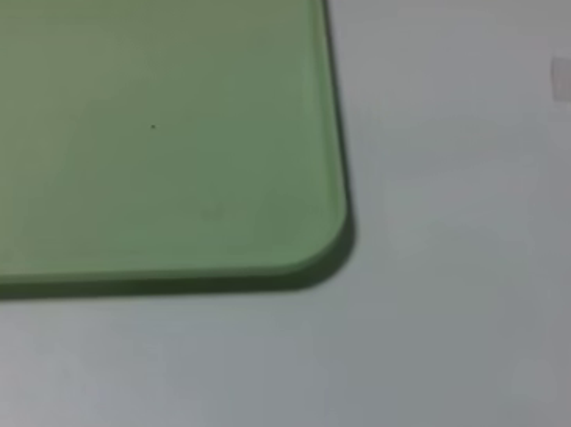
**Question:** what is distance of the point at column 554, row 200 to the camera
Use centimetres.
**Answer:** 39.5 cm.

**Question:** the depth at the point at column 50, row 283? Use centimetres.
**Answer:** 36.4 cm.

**Question:** Where along the depth axis is the point at column 280, row 282, counting from the camera? Use centimetres.
**Answer:** 36.8 cm.

**Question:** Quick one: depth of the point at column 279, row 14? Use centimetres.
**Answer:** 44.9 cm.

**Question:** quick check: the point at column 277, row 297 or the point at column 557, row 27 closer to cam?
**Answer:** The point at column 277, row 297.

**Question:** Estimate the camera's range to the point at column 371, row 322. Use centimetres.
**Answer:** 35.7 cm.

**Question:** what is distance between the point at column 277, row 297 and the point at column 554, row 200
Use centimetres.
**Answer:** 12.4 cm.

